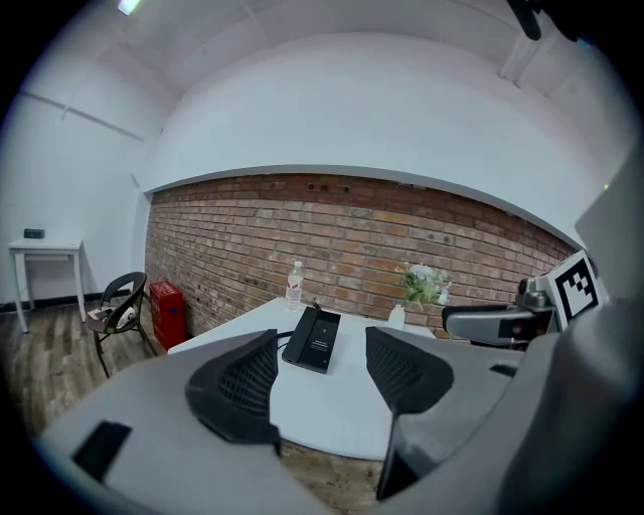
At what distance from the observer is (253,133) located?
72.8cm

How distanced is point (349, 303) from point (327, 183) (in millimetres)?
640

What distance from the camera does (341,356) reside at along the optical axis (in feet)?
1.34

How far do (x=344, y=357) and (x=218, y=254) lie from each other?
102.0 cm

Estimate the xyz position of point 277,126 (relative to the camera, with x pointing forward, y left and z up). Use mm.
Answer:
(690, 265, 743)

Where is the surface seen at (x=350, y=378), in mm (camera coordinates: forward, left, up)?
(322, -68, -310)

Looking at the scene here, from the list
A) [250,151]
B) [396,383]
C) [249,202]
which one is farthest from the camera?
[249,202]

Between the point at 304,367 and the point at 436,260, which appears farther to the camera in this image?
the point at 436,260

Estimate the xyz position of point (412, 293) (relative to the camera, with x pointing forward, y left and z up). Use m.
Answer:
(0.524, -0.335, -0.140)

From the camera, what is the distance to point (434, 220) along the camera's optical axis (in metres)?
0.65

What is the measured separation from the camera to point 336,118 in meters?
0.61

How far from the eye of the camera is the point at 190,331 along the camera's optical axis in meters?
1.08

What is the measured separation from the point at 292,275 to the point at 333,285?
22.2 centimetres

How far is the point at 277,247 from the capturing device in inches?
32.96

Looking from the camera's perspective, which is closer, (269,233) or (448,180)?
(448,180)

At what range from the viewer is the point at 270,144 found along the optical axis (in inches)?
27.43

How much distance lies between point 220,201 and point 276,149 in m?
0.59

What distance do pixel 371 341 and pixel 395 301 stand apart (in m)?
0.70

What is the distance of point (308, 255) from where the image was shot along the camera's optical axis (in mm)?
793

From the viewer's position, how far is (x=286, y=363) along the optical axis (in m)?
0.34

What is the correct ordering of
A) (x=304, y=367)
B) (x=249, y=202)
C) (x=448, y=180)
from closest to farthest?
(x=304, y=367) < (x=448, y=180) < (x=249, y=202)

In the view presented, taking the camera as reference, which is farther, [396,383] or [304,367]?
[304,367]

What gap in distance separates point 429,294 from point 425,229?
348 millimetres
